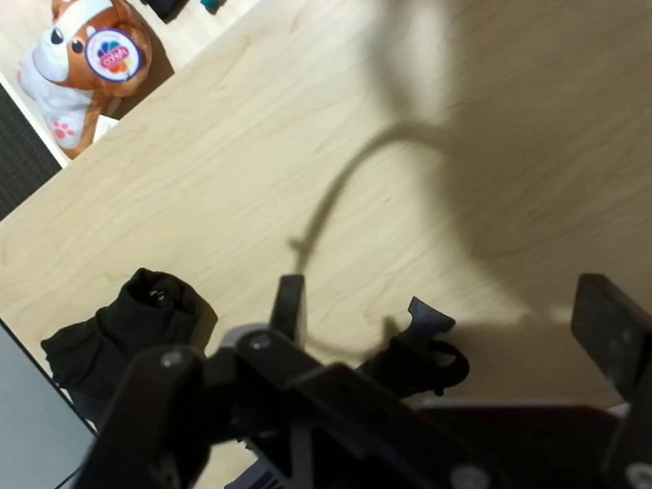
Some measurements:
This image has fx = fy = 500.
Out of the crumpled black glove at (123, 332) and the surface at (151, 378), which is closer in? surface at (151, 378)
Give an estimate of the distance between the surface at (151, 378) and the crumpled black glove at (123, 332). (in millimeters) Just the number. 280
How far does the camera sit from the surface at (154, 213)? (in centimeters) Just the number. 39.0
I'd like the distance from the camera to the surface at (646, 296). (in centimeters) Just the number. 33.6
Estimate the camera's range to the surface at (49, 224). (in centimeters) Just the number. 41.0
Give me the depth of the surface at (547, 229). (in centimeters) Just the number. 33.9
